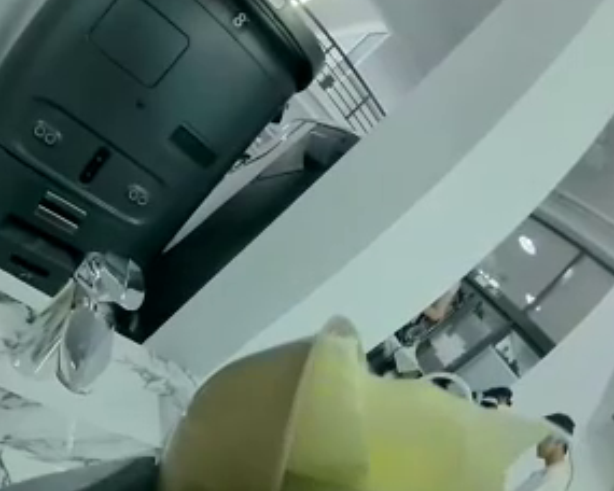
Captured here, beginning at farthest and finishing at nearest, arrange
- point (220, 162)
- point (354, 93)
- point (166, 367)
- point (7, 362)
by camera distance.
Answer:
point (354, 93)
point (220, 162)
point (166, 367)
point (7, 362)

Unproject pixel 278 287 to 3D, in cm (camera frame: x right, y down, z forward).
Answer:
(-4.5, 6.9, 55.0)

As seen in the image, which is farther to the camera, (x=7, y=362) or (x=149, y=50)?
(x=149, y=50)

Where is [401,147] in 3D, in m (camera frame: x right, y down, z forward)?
(0.165, -0.166, 0.589)

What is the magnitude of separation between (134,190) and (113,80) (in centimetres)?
23.0

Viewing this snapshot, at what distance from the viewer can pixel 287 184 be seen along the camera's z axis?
0.98 meters

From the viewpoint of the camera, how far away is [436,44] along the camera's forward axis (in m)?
4.92

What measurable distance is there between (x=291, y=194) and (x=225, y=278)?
36.9 cm

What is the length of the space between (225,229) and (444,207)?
696mm

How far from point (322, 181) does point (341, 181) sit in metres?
0.05

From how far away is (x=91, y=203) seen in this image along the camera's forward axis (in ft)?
1.93

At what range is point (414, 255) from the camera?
53.8cm

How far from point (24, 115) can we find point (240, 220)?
66.8cm

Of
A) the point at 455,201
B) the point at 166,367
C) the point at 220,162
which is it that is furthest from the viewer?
the point at 220,162

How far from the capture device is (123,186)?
613 mm

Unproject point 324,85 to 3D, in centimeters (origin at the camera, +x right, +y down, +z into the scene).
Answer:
(37.2, -247.6, 515.9)

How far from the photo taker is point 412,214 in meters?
0.50

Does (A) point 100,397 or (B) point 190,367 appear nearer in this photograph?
(A) point 100,397

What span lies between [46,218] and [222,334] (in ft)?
1.51

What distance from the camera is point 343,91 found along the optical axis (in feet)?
17.24

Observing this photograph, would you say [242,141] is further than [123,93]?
Yes

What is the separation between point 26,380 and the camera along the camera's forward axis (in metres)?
0.21

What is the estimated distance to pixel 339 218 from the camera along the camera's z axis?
0.57 m
